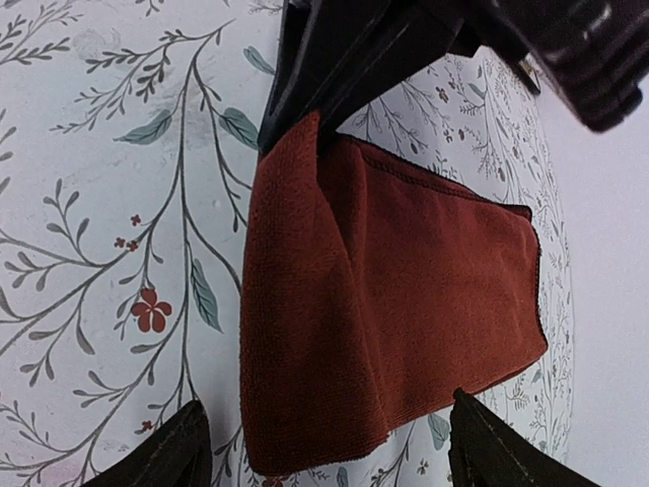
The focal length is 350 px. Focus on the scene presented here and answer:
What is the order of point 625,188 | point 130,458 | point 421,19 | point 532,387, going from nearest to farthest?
1. point 130,458
2. point 421,19
3. point 532,387
4. point 625,188

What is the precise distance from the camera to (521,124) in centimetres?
40.8

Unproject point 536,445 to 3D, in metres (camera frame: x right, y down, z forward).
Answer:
(0.228, 0.221, 0.280)

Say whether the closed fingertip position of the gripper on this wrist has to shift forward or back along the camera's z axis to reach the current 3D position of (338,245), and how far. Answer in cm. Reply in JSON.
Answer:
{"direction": "forward", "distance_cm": 3.5}

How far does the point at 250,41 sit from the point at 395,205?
12.2cm

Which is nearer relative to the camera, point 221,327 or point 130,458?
point 130,458

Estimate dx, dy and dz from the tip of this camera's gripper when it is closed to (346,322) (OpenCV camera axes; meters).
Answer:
(0.006, -0.024, 0.026)

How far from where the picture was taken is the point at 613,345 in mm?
345

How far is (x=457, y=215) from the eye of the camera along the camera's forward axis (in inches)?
8.90

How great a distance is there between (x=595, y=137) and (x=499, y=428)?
553mm

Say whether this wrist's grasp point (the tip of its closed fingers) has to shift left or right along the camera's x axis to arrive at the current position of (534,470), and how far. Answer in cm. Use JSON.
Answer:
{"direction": "right", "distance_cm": 4.1}

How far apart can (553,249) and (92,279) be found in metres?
0.465

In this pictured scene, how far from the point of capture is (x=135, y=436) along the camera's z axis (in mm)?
97

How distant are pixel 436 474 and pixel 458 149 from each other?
0.807ft

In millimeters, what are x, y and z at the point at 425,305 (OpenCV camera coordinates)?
(57, 37, 190)

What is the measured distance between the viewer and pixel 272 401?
0.339 feet

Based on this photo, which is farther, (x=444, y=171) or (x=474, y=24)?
(x=444, y=171)

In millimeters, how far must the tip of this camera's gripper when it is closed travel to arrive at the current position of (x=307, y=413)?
15

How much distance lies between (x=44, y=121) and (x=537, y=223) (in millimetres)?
446

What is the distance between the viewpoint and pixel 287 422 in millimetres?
103

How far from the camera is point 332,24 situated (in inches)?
3.64

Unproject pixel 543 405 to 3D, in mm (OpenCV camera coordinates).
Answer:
(237, 179, 297)

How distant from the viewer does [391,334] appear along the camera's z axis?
170 mm

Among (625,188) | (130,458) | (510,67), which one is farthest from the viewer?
(510,67)

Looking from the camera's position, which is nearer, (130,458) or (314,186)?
(130,458)

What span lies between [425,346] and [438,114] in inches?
7.23

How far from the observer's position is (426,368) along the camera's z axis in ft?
0.594
